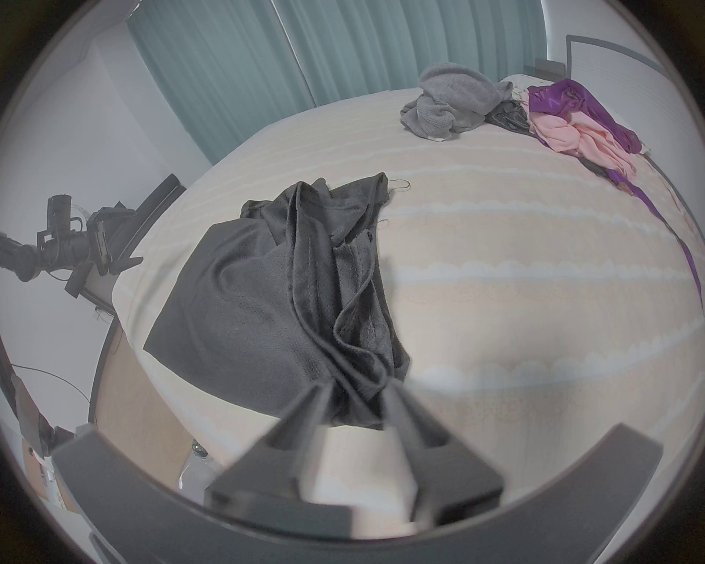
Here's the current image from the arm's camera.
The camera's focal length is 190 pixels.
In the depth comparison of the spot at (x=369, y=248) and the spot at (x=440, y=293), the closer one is the spot at (x=440, y=293).
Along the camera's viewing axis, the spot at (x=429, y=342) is 11.0 cm out.
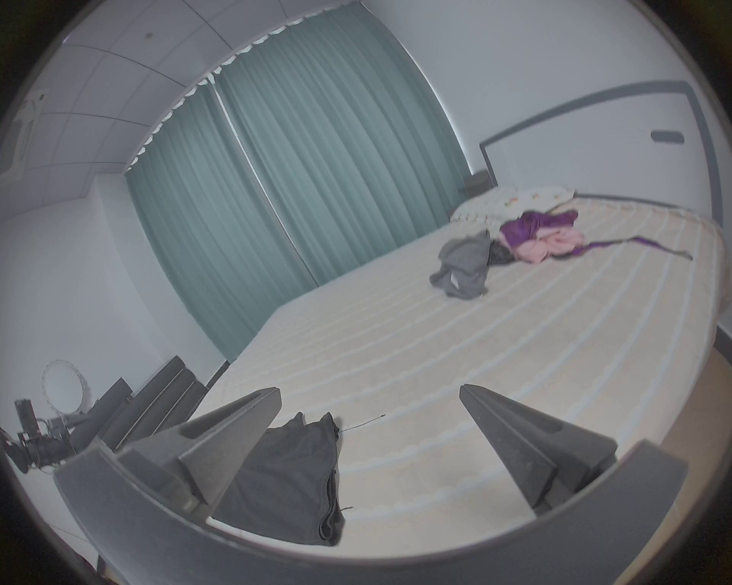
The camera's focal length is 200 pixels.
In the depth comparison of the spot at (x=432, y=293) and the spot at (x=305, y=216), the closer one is the spot at (x=432, y=293).
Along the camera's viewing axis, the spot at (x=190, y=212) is 147.6 cm out.
